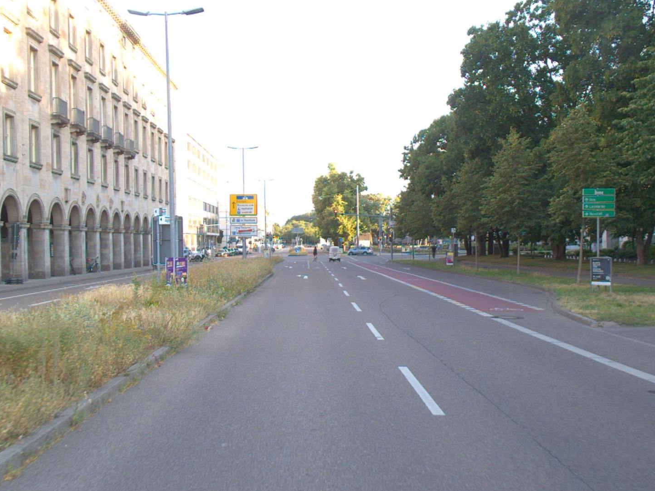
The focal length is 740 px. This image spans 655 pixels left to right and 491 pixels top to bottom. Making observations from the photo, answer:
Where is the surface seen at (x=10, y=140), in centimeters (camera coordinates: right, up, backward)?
(-1717, 546, -3976)

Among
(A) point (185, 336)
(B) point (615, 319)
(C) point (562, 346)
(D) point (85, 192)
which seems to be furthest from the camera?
(D) point (85, 192)

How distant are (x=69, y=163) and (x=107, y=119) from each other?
10.5 meters

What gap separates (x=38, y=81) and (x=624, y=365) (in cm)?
4076

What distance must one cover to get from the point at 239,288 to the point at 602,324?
11223 millimetres

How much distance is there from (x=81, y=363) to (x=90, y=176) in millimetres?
49815

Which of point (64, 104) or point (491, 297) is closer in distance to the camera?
point (491, 297)

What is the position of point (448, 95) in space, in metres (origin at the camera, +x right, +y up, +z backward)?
(8.50, 10.08, -52.04)

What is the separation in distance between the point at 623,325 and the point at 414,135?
64.7 m

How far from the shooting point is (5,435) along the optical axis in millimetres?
5330

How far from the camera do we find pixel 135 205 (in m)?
67.2

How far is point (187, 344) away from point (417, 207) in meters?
57.8

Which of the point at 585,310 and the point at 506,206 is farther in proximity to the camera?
the point at 506,206

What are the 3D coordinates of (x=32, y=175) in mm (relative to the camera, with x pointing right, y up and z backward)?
(-16967, 3858, -42131)

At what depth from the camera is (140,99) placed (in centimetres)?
7004

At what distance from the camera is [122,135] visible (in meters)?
63.2

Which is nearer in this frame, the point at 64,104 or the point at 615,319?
the point at 615,319

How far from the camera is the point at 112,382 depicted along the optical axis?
25.9 feet

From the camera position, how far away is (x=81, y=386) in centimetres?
703

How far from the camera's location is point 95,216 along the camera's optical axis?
180ft

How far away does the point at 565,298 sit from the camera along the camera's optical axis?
2217cm

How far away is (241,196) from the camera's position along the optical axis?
5314cm

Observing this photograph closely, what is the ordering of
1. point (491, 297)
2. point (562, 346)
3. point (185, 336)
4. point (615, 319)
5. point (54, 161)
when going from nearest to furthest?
1. point (185, 336)
2. point (562, 346)
3. point (615, 319)
4. point (491, 297)
5. point (54, 161)
